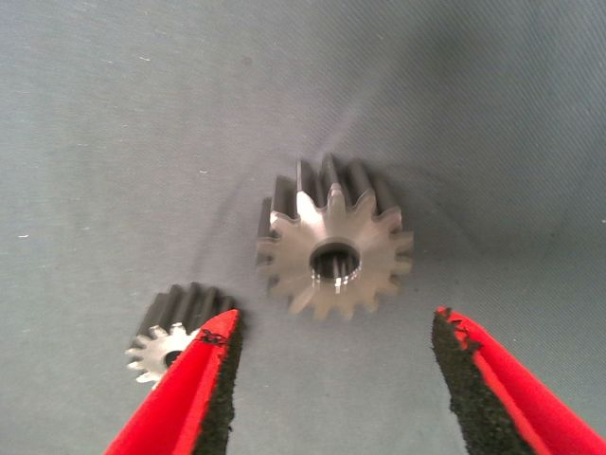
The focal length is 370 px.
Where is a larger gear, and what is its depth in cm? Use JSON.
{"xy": [333, 246], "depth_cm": 11.5}
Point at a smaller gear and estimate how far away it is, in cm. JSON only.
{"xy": [173, 319], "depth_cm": 13.6}
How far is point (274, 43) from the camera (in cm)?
11.3
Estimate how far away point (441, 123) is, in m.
0.126
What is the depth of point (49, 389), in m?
0.178
